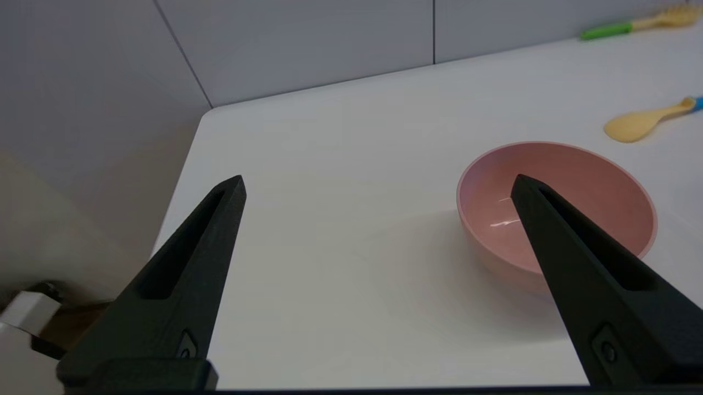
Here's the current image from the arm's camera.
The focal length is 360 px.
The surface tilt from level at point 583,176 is 76 degrees.
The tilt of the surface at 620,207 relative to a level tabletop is 78 degrees.
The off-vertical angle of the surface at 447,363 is 90 degrees.
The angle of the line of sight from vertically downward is 44 degrees.
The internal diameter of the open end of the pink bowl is 14.1 centimeters.
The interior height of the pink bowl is 7.0 centimeters.
